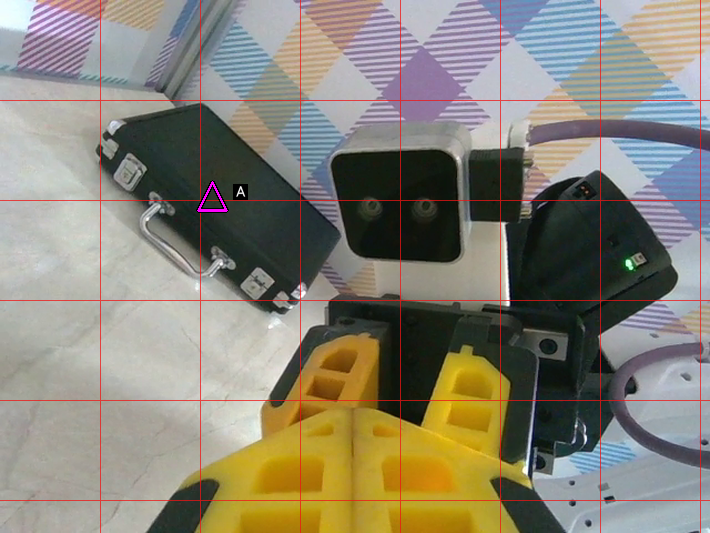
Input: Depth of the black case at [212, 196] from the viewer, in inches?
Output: 20.6
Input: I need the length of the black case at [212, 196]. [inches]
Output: 11.4
